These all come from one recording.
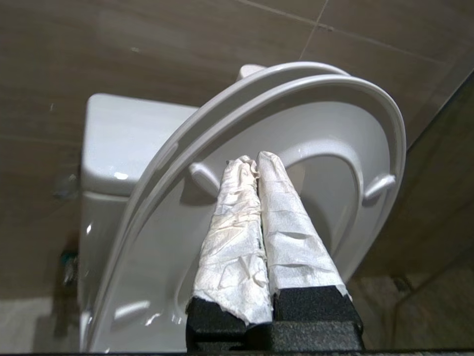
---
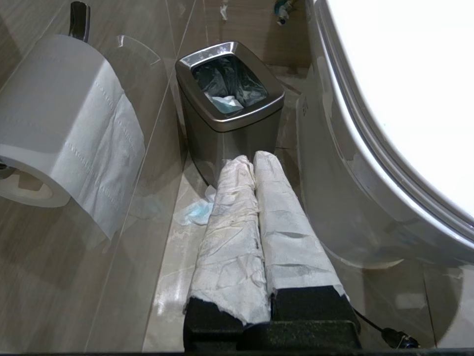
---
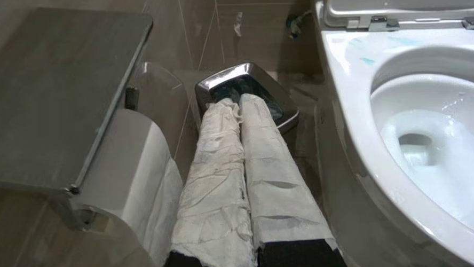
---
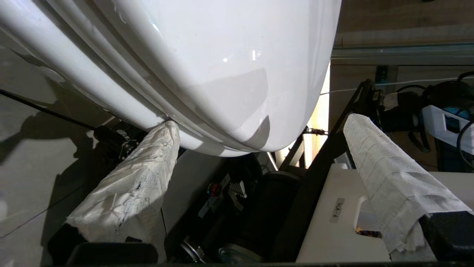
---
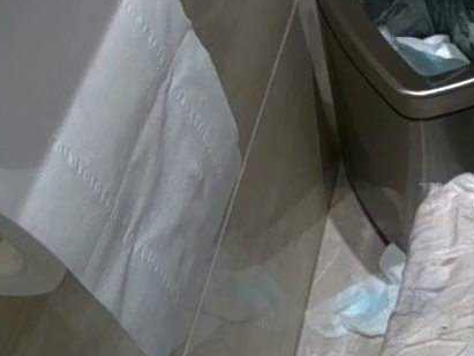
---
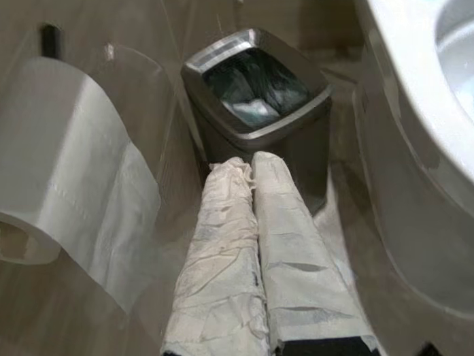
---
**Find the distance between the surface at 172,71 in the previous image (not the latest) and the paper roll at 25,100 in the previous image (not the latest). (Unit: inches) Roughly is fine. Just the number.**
2

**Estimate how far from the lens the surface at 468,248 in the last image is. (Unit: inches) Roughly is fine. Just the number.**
21

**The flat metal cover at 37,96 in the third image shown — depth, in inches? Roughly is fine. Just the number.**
9

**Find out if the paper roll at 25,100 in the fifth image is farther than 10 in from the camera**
no

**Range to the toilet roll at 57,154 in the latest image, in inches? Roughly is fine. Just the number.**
9

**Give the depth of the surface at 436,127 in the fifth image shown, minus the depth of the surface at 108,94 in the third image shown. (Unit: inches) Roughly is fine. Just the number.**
15

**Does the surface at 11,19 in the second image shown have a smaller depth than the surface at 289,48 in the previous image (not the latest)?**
yes

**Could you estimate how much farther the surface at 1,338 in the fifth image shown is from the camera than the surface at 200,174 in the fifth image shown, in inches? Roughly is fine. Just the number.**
3

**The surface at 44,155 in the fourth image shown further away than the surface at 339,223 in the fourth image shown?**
yes

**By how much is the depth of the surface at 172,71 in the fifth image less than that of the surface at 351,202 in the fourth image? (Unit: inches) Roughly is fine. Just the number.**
3

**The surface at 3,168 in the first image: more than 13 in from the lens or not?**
yes

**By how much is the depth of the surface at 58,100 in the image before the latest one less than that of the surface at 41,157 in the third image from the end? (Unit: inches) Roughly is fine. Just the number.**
8

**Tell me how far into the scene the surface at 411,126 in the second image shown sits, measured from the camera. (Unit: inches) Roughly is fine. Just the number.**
16

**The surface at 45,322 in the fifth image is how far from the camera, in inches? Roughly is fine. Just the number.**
15

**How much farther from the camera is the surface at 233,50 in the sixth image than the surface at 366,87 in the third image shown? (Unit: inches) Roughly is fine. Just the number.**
5

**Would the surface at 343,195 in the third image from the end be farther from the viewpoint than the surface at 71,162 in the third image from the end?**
no

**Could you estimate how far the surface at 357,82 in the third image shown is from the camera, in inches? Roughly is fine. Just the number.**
24

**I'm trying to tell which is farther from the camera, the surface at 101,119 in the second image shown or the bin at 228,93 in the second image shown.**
bin at 228,93 in the second image shown

